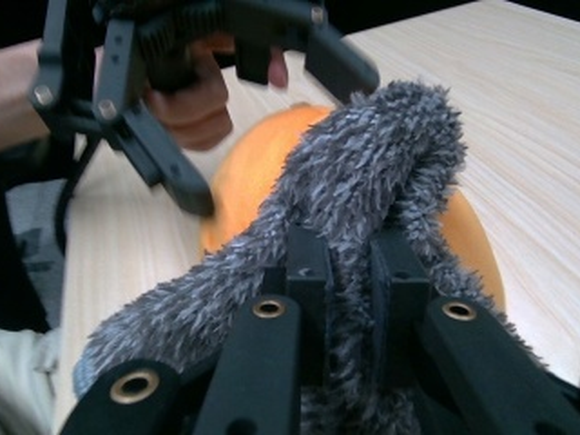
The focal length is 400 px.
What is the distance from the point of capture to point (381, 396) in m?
0.079

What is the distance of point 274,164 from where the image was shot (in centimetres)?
12.6

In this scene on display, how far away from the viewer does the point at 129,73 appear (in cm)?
15.5

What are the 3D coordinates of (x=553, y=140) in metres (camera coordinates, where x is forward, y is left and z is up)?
(0.310, -0.213, 0.062)

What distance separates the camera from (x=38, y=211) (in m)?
1.515

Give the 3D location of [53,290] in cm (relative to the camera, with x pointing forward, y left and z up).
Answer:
(120.1, 71.3, -22.2)

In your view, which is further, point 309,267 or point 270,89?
point 270,89

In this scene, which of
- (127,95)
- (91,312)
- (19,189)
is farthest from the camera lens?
(19,189)

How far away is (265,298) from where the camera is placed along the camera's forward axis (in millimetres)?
70

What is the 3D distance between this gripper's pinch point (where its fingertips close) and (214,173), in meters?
0.248

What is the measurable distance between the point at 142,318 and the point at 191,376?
33 mm

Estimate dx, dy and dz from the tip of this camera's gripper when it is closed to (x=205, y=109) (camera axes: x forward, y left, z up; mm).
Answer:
(102, 57, 65)

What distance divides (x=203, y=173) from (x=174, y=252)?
0.306ft

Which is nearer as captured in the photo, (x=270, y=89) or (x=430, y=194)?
(x=430, y=194)

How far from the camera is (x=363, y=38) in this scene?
0.520 m

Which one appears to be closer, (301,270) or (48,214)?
(301,270)

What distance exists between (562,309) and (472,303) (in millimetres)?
181

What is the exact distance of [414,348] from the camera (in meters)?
0.069

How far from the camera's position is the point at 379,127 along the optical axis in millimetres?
86

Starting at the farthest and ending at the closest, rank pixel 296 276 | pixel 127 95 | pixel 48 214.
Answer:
1. pixel 48 214
2. pixel 127 95
3. pixel 296 276

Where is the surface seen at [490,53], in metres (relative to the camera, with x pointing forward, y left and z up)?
(0.437, -0.227, 0.186)

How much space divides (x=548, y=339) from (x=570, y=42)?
1.296 feet

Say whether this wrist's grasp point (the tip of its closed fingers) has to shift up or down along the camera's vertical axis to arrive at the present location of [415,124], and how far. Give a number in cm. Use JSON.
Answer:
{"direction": "up", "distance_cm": 2.7}

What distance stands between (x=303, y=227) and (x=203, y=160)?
286 millimetres

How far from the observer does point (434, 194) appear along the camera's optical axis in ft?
0.295

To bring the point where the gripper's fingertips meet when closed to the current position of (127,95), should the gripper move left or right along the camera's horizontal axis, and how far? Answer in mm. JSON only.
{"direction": "left", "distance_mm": 73}

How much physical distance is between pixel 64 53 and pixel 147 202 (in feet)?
0.580
